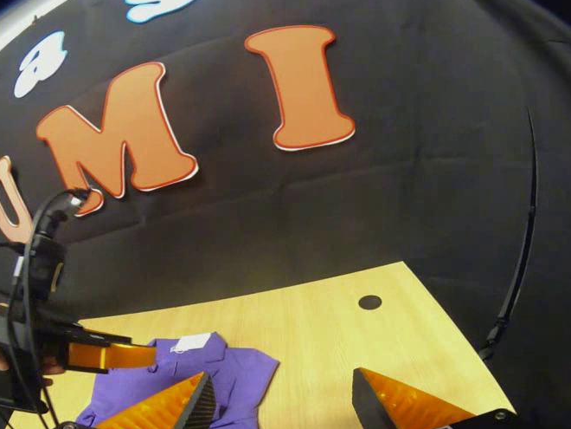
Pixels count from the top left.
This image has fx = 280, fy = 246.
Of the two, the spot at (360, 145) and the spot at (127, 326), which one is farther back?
the spot at (127, 326)
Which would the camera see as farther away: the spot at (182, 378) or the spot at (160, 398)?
the spot at (182, 378)
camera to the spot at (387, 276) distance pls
around 0.650 meters
